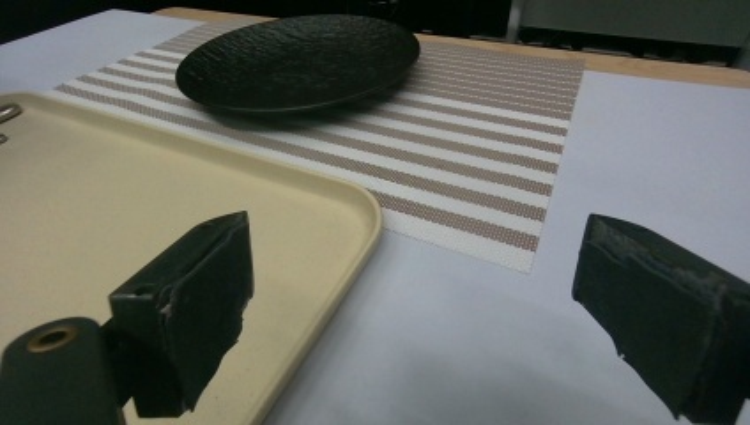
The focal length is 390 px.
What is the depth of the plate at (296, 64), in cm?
32.3
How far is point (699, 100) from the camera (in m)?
0.285
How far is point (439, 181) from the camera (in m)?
0.232
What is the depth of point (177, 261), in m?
0.068
